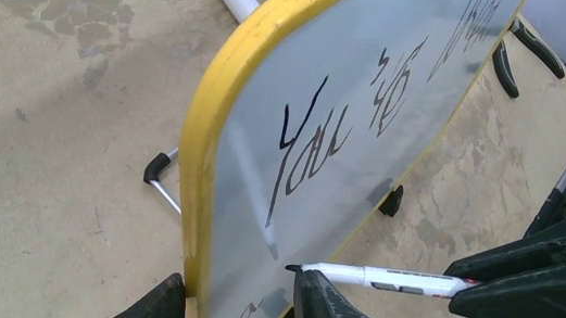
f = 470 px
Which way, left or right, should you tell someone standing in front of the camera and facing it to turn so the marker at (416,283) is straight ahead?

Left

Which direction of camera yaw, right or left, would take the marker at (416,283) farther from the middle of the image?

Left

